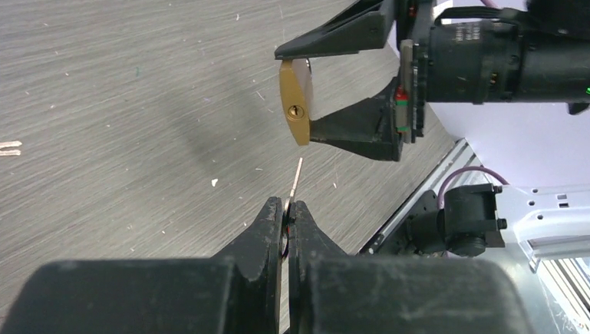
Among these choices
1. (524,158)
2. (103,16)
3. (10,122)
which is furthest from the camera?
(524,158)

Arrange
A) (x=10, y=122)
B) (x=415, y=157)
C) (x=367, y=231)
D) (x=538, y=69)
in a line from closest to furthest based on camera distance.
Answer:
1. (x=538, y=69)
2. (x=10, y=122)
3. (x=367, y=231)
4. (x=415, y=157)

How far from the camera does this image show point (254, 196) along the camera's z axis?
1.374 feet

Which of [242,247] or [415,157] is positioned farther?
[415,157]

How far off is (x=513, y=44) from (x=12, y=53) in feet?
1.46

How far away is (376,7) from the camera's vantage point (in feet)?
0.71

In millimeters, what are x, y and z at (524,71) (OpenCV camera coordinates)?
(144, -60, 208)

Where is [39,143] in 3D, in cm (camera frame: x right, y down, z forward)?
(-24.9, -2.3, 31.4)

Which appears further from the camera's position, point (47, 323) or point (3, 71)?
point (3, 71)

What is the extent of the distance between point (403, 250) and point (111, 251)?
393 mm

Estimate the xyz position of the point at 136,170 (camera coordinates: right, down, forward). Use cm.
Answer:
(-17.2, 0.4, 35.4)

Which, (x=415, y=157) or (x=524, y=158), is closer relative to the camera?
(x=415, y=157)

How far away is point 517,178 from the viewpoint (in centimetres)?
69.9

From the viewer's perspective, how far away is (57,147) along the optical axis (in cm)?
32.2

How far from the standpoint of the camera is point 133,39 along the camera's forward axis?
404 mm

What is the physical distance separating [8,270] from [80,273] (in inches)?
13.16

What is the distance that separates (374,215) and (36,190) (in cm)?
43.0

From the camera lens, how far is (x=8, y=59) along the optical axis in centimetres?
32.4

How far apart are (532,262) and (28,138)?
0.90 metres

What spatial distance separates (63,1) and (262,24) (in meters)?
0.27

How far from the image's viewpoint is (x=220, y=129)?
0.43 meters

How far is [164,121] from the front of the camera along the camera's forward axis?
0.39 m

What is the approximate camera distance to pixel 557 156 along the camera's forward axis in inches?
24.66
